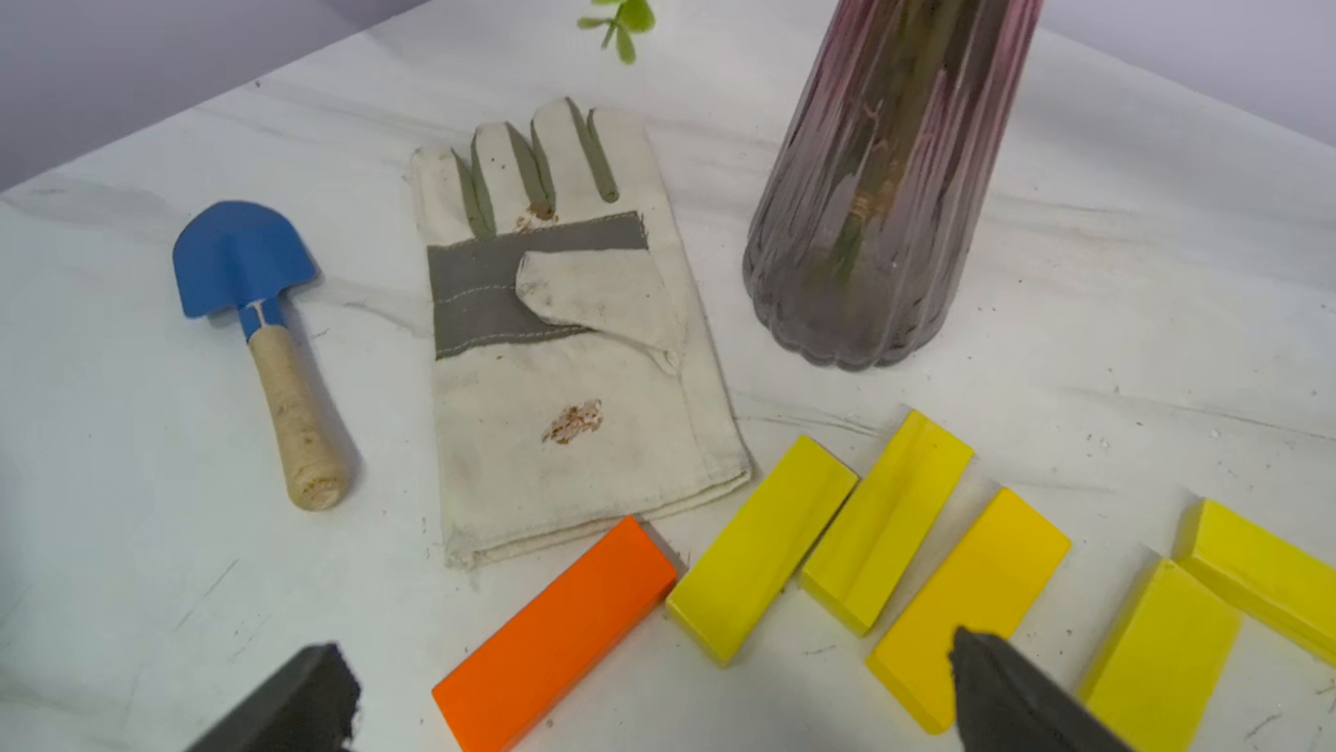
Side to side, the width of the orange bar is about 31 mm.
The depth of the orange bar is 233 mm.
